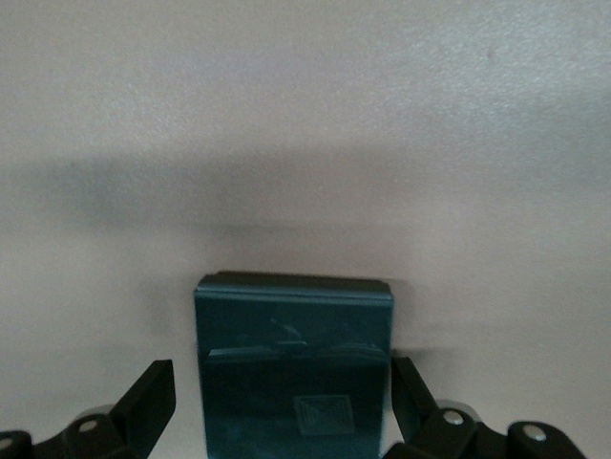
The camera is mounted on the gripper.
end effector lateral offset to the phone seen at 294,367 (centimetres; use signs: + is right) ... 0.6
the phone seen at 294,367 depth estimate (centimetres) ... 12.9
